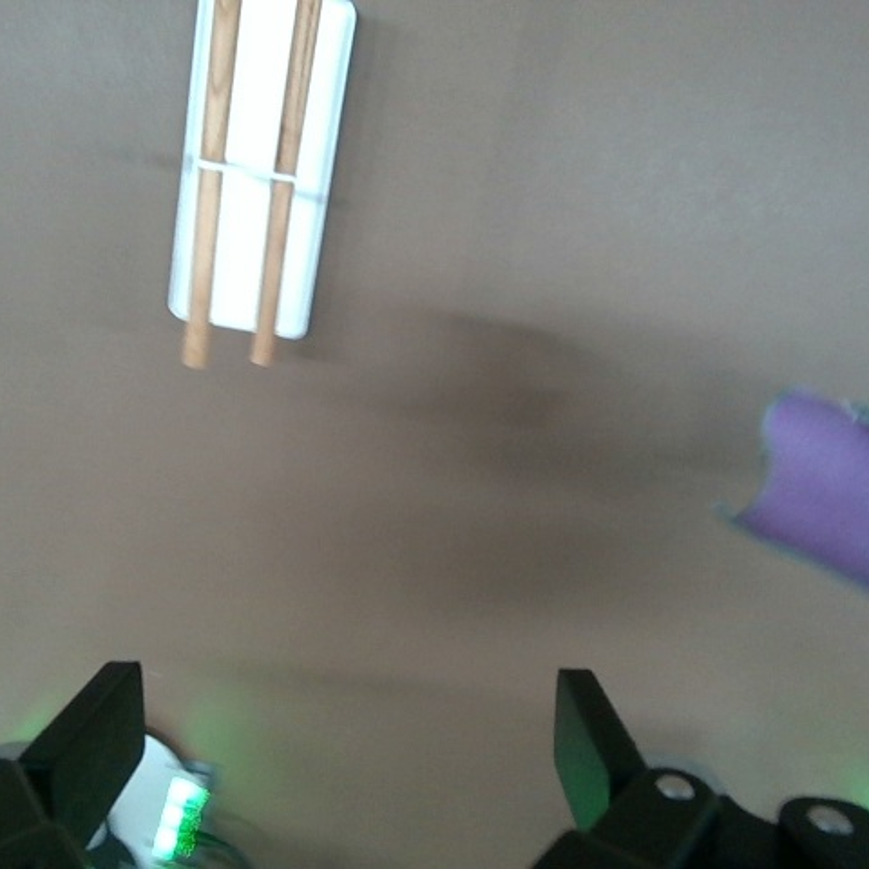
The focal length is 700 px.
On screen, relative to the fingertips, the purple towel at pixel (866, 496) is higher.
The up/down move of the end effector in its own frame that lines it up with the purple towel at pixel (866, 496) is 2.1cm up.
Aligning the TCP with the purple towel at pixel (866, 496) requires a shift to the right.
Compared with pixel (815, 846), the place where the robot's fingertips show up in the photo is higher.
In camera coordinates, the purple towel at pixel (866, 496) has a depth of 33.5cm.
